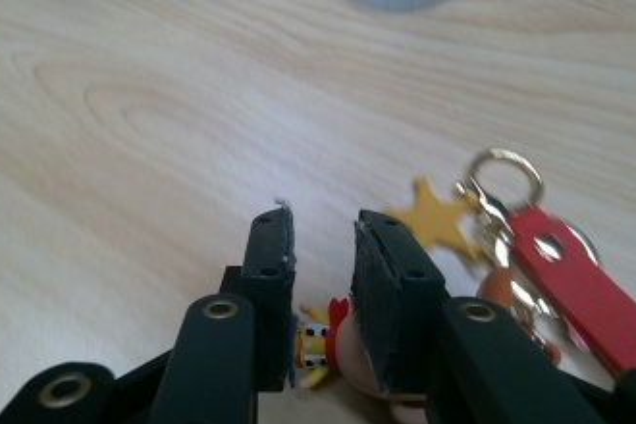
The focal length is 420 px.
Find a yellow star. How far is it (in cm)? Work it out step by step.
Position in the image: (428, 218)
Opposite edges: (414, 196), (480, 255)
Span in pixels = sqrt((480 - 414)^2 + (255 - 196)^2) = 89 px
Actual span ≈ 2.7 cm
Distance = focal length * actual span / span in pixels = 420 * 2.7 / 89 = 12.7 cm
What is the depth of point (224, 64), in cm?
16.8
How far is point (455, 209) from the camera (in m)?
0.135
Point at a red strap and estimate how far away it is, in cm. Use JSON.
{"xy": [631, 342], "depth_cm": 11.2}
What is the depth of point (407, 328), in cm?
7.5
